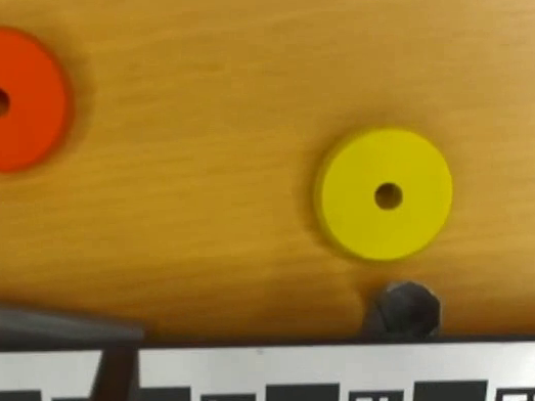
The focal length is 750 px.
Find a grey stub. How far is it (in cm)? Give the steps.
Location: (405, 307)
Endpoints: (367, 310), (441, 310)
Apparent span = 441 - 367 = 74 px
Real span ~ 2.0 cm
Depth = focal length * real span / apparent span = 750 * 2.0 / 74 = 20.3 cm
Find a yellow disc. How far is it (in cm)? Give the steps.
Location: (383, 179)
Endpoints: (316, 194), (451, 194)
Apparent span = 451 - 316 = 135 px
Real span ~ 3.6 cm
Depth = focal length * real span / apparent span = 750 * 3.6 / 135 = 20.0 cm
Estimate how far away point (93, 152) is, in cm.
20.6
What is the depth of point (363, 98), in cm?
20.4
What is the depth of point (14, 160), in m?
0.20
